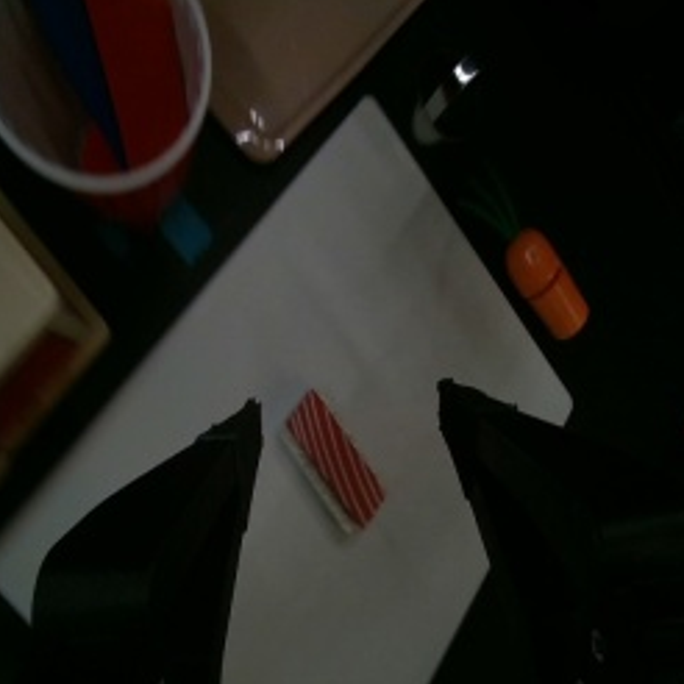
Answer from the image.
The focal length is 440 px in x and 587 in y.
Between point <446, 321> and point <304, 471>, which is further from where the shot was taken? Point <446, 321>
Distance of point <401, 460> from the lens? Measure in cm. 35.3 centimeters
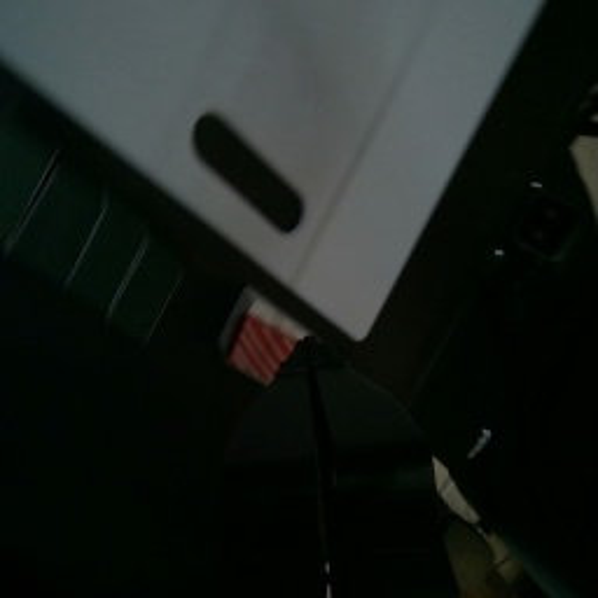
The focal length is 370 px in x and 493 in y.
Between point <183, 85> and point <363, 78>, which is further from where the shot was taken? Point <363, 78>
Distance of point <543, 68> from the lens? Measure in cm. 24.2 centimeters
